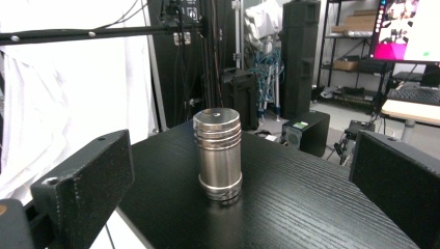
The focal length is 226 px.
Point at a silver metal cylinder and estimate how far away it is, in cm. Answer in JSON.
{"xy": [217, 153], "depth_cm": 19.2}
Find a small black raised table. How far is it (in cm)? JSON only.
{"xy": [291, 206], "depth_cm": 20.1}
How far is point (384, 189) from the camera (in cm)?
7.7
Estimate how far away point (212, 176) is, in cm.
20.2
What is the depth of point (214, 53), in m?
1.312
